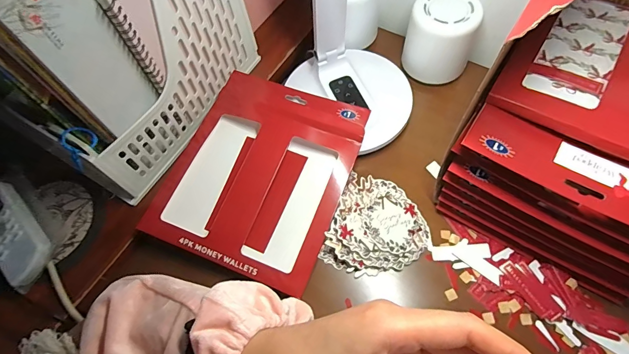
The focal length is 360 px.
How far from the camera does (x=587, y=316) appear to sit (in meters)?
0.345

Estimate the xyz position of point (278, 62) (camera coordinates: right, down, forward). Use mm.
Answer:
(-51, -164, 507)

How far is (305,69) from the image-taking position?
0.489m

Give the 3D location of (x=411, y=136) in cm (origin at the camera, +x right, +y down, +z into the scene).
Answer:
(12.3, -5.2, 45.4)

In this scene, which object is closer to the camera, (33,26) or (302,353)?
(302,353)

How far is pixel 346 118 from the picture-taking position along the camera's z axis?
16.91 inches

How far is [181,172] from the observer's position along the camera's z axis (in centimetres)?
39.9

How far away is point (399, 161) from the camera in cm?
43.7

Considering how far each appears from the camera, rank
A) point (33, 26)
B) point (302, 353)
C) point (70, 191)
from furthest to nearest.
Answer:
point (70, 191) → point (33, 26) → point (302, 353)

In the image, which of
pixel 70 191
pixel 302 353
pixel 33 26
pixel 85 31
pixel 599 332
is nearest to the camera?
pixel 302 353

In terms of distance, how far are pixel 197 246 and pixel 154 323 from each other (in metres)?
0.130

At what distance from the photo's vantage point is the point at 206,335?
0.194m

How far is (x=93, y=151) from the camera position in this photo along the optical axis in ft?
1.151

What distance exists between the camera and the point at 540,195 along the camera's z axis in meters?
0.315

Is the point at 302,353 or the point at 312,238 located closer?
the point at 302,353

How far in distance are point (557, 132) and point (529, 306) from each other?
17.5 centimetres

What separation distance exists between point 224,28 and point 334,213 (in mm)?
253

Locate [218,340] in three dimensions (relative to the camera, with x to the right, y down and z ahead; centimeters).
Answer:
(-5.3, 9.0, 19.5)

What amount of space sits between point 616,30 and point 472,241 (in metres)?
0.240

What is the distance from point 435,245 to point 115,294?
12.16 inches

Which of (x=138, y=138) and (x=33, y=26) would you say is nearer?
(x=33, y=26)

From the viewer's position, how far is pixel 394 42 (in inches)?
21.76

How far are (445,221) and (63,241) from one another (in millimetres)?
431
